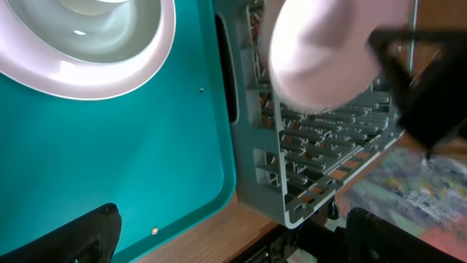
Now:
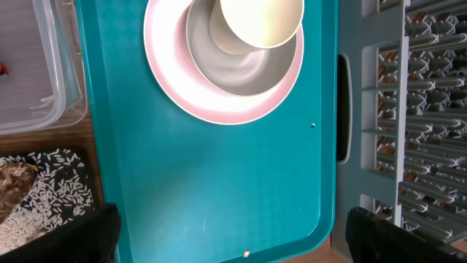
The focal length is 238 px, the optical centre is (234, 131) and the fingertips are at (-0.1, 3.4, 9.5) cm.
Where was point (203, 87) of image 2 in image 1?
[61, 60]
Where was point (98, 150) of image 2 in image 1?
out of view
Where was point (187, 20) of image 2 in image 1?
out of view
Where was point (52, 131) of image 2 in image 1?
out of view
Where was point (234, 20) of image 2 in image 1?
out of view
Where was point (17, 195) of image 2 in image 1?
out of view
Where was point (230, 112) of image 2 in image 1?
[106, 83]
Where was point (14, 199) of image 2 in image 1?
out of view
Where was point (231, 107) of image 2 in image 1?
[105, 78]
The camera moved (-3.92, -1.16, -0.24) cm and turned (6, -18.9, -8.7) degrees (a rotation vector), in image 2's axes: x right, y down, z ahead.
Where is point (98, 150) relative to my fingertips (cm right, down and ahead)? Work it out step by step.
Same point in image 1: out of view, so can't triangulate
Estimated depth ~ 24.2 cm
Right of the camera ~ -14.0 cm
Down from the camera ~ 1.9 cm
Offset = (right, down, depth) - fingertips = (-14.0, 1.9, 24.2) - (-0.1, 3.4, 9.5) = (-13.9, -1.5, 14.7) cm
Between the fingers? no
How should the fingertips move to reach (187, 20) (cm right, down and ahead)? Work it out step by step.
Same point in image 1: out of view, so can't triangulate
Estimated depth ~ 25.2 cm
Right of the camera = (x - centre x) * depth / focal length = (187 - 234) * 25.2 / 238 = -5.0 cm
Down from the camera = (y - centre y) * depth / focal length = (20 - 131) * 25.2 / 238 = -11.8 cm
Offset = (right, down, depth) - fingertips = (-5.0, -11.8, 25.2) - (-0.1, 3.4, 9.5) = (-4.9, -15.2, 15.7) cm
Between the fingers? no
